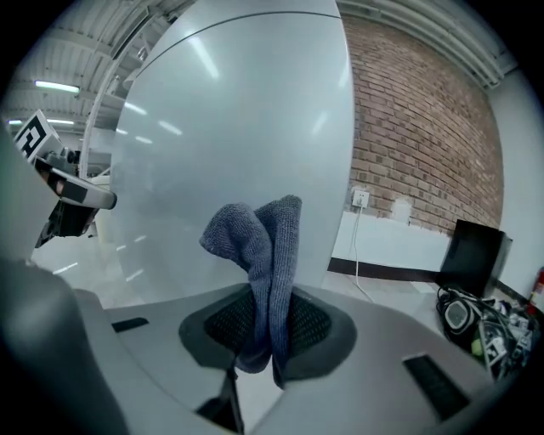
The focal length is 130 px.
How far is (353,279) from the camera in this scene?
595mm

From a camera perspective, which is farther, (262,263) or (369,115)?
(369,115)

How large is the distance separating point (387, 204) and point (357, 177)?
235 mm

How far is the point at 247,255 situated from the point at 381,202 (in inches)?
31.94

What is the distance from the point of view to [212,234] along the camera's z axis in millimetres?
90

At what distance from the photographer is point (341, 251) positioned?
0.652m

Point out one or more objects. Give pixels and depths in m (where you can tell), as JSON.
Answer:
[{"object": "brick wall", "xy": [416, 127]}, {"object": "blue-grey knitted cloth", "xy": [260, 254], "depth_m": 0.083}]

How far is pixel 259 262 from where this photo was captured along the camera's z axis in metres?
0.082

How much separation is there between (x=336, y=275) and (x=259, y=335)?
2.283 feet

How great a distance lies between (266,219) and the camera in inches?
3.72

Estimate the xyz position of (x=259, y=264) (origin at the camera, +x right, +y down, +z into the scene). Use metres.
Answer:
(-0.008, 0.029, 0.082)

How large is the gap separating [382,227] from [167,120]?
92.3 centimetres

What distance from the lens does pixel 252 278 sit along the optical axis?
0.272ft

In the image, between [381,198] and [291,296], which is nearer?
[291,296]

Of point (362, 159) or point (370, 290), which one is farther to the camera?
point (362, 159)

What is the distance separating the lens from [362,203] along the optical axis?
2.007 feet

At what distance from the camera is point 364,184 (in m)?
0.599

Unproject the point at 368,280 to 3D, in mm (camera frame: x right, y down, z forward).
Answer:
(540, 339, 584)
